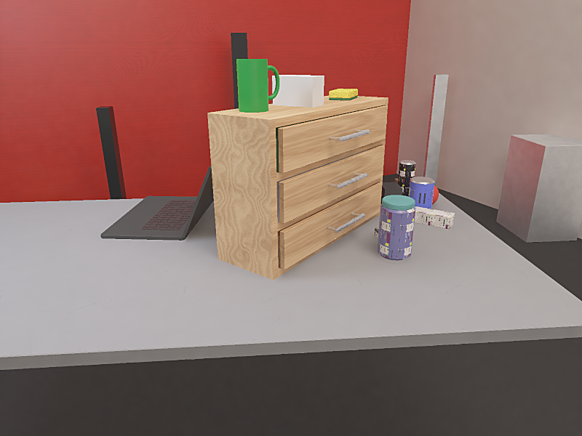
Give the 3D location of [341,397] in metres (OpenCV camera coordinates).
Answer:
(0.205, 0.731, 1.771)

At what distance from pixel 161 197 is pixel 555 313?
1.208 m

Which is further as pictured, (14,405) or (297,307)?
(14,405)

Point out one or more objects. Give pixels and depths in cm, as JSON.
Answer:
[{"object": "laptop", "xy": [164, 216], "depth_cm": 134.5}, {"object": "jar", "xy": [396, 227], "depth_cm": 104.3}, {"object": "can", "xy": [422, 191], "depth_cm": 133.5}, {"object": "sponge", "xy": [343, 94], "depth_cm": 119.0}]

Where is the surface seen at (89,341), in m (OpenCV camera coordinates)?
(-0.360, 0.222, 0.781)

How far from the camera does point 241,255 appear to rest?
1.033 metres

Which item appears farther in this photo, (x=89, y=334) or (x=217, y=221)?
(x=217, y=221)

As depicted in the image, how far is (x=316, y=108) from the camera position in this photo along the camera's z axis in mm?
1029

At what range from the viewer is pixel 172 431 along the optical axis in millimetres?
1619

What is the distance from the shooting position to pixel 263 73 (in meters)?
0.948

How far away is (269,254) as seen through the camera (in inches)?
38.30

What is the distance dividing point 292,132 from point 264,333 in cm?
40.8

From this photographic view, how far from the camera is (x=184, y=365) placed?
195.8cm

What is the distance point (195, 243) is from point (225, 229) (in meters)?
0.177

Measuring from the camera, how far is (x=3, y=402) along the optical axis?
1756mm

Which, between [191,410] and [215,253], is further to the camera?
[191,410]

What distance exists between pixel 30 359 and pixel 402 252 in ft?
2.637

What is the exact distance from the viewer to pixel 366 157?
119.9 cm
